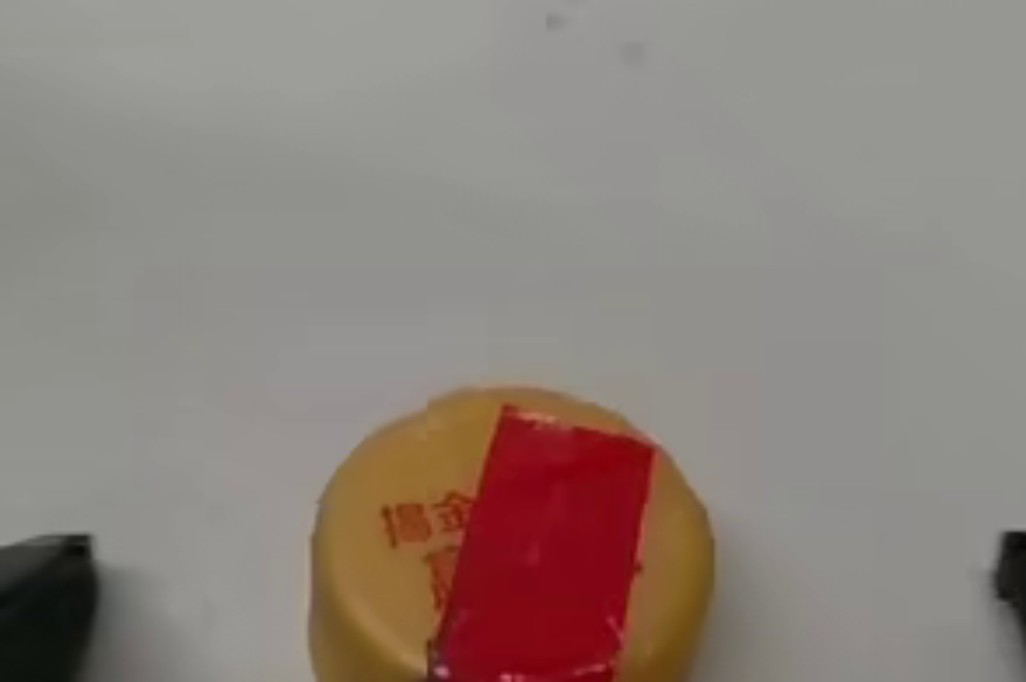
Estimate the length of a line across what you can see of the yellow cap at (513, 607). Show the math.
Actual size ≈ 2.6 cm
Edges: (312, 540), (687, 665)
Size in the image = √((687 - 312)² + (665 - 540)²) = 395 px
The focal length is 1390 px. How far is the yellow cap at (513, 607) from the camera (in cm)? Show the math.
Depth = focal length · actual size / size in the image = 1390 · 2.6 / 395 = 9.1 cm
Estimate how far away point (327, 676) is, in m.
0.10
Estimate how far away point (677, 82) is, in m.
0.16
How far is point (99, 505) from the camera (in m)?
0.11
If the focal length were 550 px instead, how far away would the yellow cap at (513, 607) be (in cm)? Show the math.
Depth = focal length · actual size / size in the image = 550 · 2.6 / 395 = 3.6 cm
